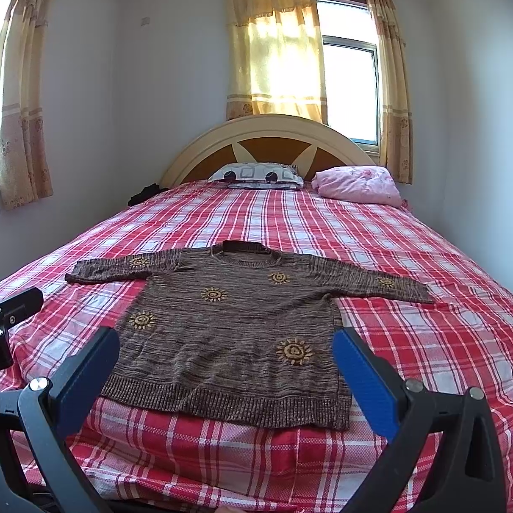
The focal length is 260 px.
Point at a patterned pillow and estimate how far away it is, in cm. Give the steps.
Position in the image: (270, 173)
Edges: (217, 171), (298, 175)
Size in pixels = √((298 − 217)² + (175 − 171)²) = 81 px
True size ≈ 54.6 cm
Depth = focal length × true size ÷ size in pixels = 260 × 54.6 ÷ 81 = 175.3 cm
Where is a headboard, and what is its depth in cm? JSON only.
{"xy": [308, 145], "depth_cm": 179.1}
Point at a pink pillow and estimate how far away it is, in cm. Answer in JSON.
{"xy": [360, 184], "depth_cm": 142.0}
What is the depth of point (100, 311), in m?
0.483
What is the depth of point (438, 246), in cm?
75.6
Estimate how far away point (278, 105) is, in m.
1.758
